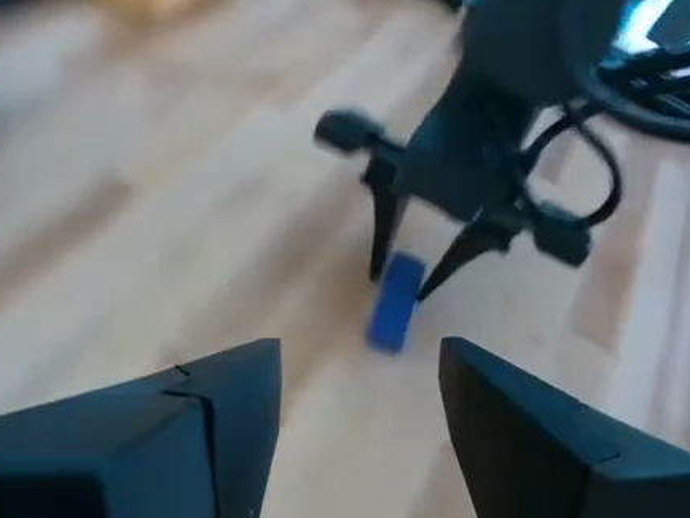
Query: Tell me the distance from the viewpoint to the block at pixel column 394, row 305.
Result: About 0.363 metres
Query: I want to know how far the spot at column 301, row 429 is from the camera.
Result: About 0.303 metres
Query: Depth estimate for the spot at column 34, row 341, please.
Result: About 0.285 metres
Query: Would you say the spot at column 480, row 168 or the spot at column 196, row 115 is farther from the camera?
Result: The spot at column 196, row 115
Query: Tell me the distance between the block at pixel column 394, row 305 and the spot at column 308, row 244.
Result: About 0.078 metres
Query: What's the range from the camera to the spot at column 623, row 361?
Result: About 0.411 metres
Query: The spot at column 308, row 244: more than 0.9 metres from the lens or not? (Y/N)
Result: N
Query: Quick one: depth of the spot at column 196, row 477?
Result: About 0.055 metres
